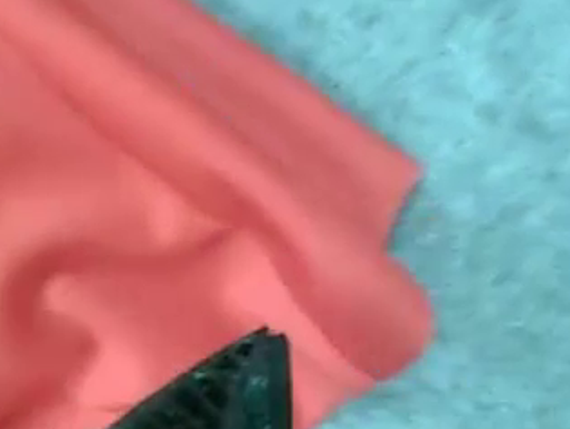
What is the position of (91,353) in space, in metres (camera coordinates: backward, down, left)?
(-0.182, 0.030, 0.042)

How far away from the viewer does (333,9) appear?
7.49 inches

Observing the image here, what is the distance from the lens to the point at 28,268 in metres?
0.175

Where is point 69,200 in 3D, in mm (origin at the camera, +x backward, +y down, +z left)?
(-178, -3, 45)

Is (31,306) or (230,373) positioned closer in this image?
(230,373)

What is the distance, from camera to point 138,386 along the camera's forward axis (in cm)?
18.1

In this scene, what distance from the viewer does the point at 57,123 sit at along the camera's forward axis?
0.579ft

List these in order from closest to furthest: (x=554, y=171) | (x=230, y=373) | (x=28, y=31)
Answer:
1. (x=230, y=373)
2. (x=28, y=31)
3. (x=554, y=171)

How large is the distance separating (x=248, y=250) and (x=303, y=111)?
3.5 centimetres

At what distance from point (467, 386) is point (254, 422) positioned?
9.8 centimetres

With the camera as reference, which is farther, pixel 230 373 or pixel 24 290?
pixel 24 290

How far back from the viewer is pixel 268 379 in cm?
12.4

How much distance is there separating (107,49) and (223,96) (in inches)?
1.06

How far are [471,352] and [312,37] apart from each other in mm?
86

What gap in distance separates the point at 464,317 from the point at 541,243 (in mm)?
27

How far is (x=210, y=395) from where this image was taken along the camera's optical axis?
11.4 centimetres

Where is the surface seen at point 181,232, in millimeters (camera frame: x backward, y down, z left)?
(-185, 4, 23)

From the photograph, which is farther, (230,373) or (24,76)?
(24,76)

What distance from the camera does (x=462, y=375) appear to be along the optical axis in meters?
0.203

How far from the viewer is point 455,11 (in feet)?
0.637

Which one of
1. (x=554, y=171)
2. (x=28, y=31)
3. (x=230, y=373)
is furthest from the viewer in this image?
(x=554, y=171)

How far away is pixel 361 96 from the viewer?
7.60 inches

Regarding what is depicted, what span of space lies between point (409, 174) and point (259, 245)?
0.132 ft
